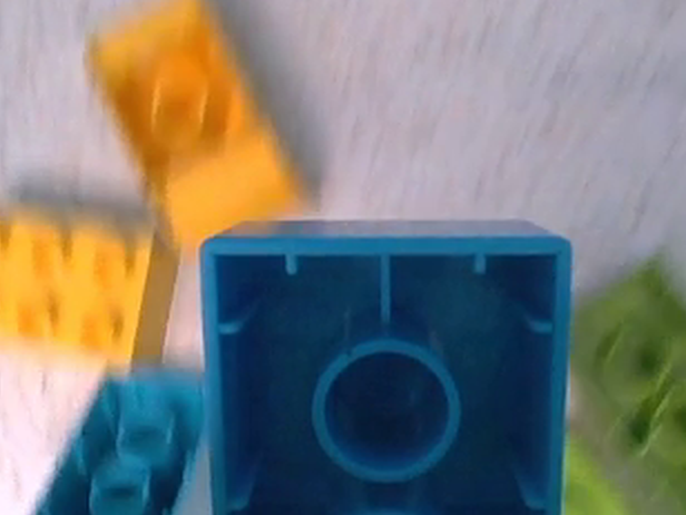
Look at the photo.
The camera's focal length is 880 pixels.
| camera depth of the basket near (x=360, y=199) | can't see any basket |
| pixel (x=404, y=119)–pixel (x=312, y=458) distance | 5.8 inches |
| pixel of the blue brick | (x=386, y=491) |
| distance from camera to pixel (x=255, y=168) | 7.9 inches |
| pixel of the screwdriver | screwdriver not visible |
